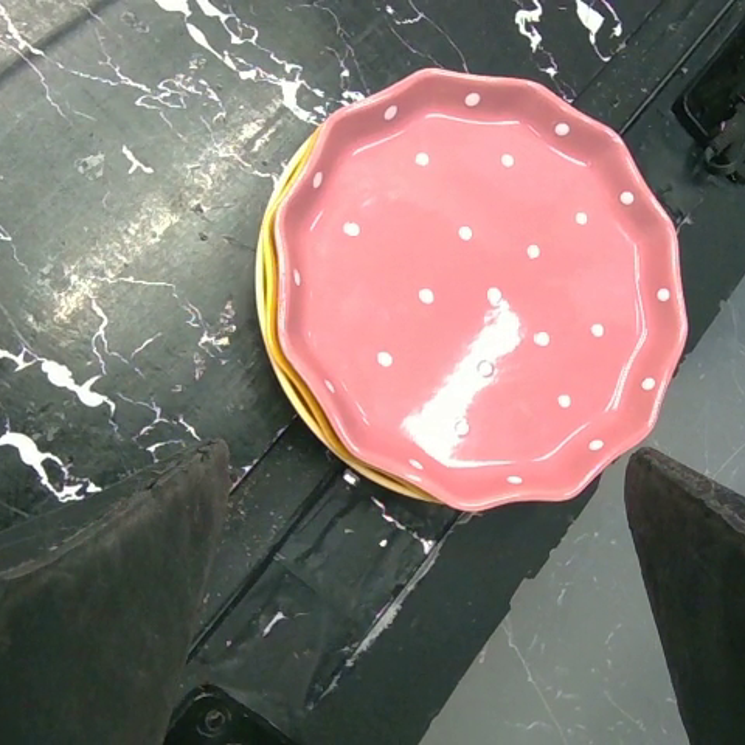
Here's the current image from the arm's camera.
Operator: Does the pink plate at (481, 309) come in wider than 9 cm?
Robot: Yes
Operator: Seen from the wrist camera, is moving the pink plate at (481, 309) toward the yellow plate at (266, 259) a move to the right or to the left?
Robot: Left
